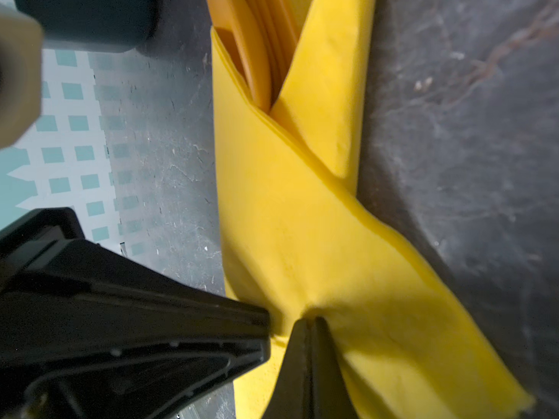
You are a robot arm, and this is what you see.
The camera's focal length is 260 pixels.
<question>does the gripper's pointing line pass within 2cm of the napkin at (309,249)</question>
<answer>No.</answer>
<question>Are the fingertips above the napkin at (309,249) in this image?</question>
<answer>No.</answer>
